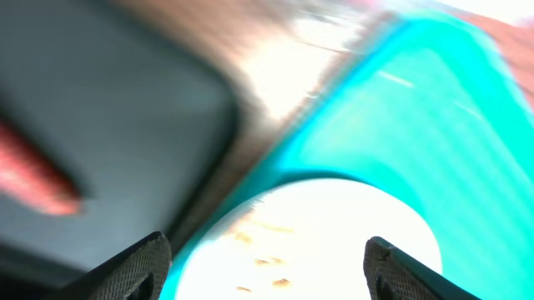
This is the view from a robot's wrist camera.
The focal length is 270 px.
For alignment with the teal tray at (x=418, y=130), the direction of travel is right.
Along the gripper's pointing direction, the teal tray lies ahead of the fingertips by 10.9 cm.
